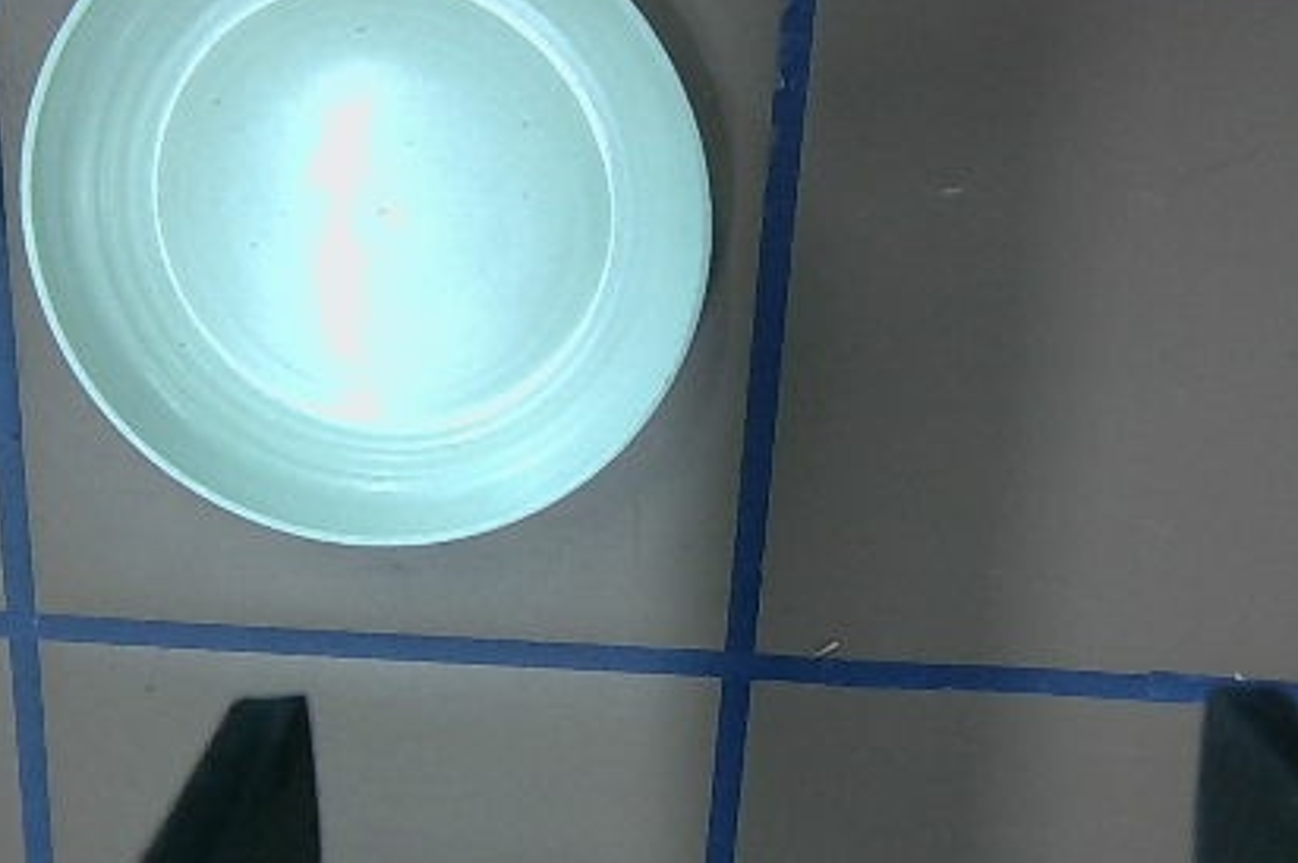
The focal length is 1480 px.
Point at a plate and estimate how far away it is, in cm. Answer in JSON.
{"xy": [367, 177], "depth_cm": 43.1}
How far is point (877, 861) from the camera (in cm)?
51.2
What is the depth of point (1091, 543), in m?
0.474
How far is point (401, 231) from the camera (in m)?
0.436
